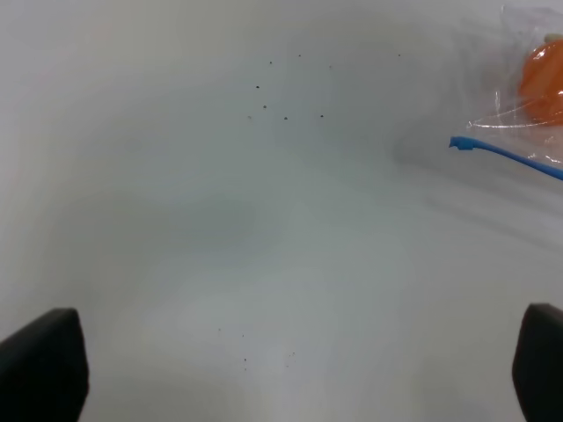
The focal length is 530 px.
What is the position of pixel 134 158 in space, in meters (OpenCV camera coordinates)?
(-0.123, -0.041, 0.452)

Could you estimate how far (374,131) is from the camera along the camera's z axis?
47.1 centimetres

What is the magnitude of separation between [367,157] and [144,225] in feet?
0.630

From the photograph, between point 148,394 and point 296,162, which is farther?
point 296,162

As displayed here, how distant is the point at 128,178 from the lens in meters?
0.441

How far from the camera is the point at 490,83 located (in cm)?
50.4

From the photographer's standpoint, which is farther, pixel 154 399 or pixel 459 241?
pixel 459 241

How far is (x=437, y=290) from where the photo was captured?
0.391 metres

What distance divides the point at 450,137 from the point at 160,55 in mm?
281

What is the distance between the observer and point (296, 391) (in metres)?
0.352

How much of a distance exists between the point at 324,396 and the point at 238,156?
207 millimetres

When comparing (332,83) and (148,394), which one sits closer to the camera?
(148,394)

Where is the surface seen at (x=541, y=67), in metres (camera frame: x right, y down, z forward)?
(0.239, -0.129, 0.496)

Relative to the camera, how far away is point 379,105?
487 mm

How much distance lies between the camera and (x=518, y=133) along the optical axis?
0.472 m

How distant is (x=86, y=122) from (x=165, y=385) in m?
0.244

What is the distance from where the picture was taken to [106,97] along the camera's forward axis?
1.602 feet

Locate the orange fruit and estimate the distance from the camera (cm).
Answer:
(544, 81), 49.1 cm
